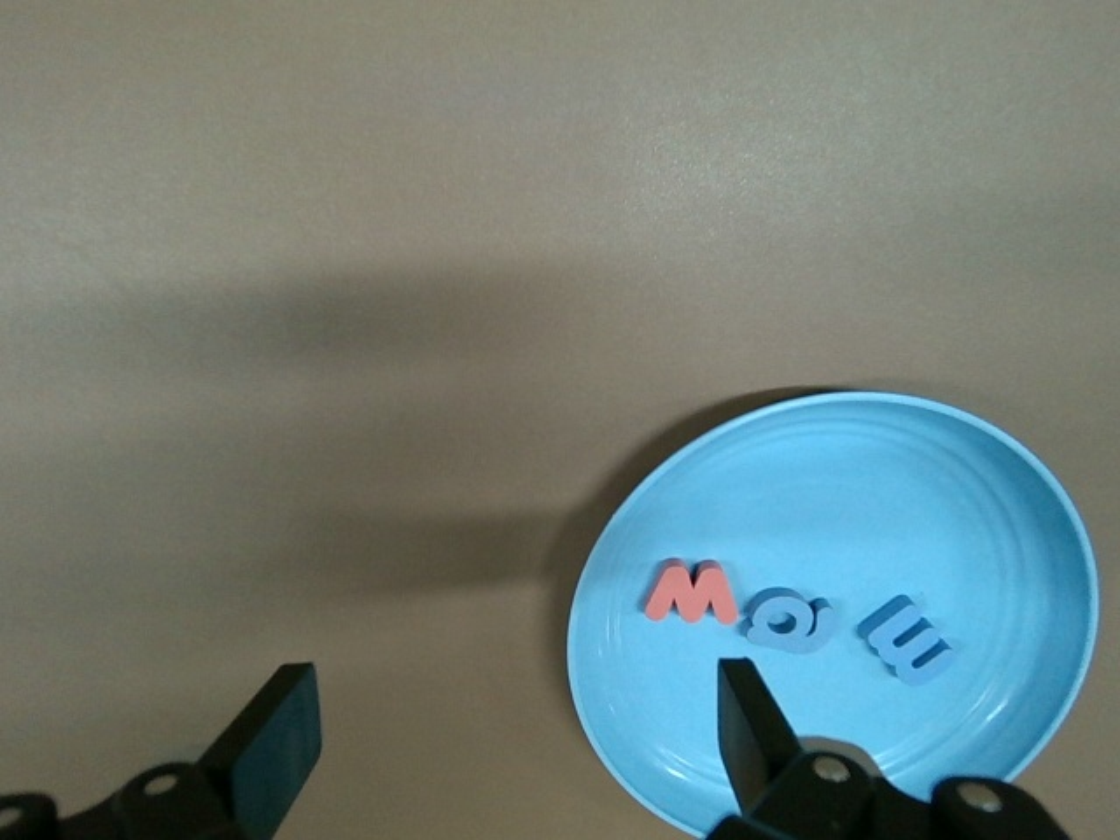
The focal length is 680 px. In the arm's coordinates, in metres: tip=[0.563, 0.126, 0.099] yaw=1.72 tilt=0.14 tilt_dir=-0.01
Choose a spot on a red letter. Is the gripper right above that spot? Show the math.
Red letter: pixel (674, 590)
Where the gripper would land: (539, 512)
Gap right in the image ≈ 0.052 m
Gap up in the image ≈ -0.028 m
Image right, in the arm's axes = (cos(yaw), sin(yaw)) = (cos(1.72), sin(1.72)) = (-0.149, 0.989)
Image up, in the arm's axes = (-sin(yaw), cos(yaw)) = (-0.989, -0.149)
Move = gap right × image right + gap up × image up = 0.052 × (-0.149, 0.989) + (-0.028) × (-0.989, -0.149) = (0.020, 0.056) m
New position = tip + move = (0.563, 0.126) + (0.020, 0.056) = (0.583, 0.182) m
Length of the move = √(0.020² + 0.056²) = 0.059 m
Lined up (within 0.02 m)? 0.059 ≥ 0.02, so no
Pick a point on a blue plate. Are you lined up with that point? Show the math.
Blue plate: pixel (853, 499)
Where the gripper would land: (539, 512)
Gap right in the image ≈ 0.119 m
Gap up in the image ≈ 0.005 m
Image right, in the arm's axes = (cos(yaw), sin(yaw)) = (cos(1.72), sin(1.72)) = (-0.149, 0.989)
Image up, in the arm's axes = (-sin(yaw), cos(yaw)) = (-0.989, -0.149)
Move = gap right × image right + gap up × image up = 0.119 × (-0.149, 0.989) + 0.005 × (-0.989, -0.149) = (-0.023, 0.117) m
New position = tip + move = (0.563, 0.126) + (-0.023, 0.117) = (0.540, 0.243) m
Length of the move = √((-0.023)² + 0.117²) = 0.119 m
Lined up (within 0.02 m)? 0.119 ≥ 0.02, so no
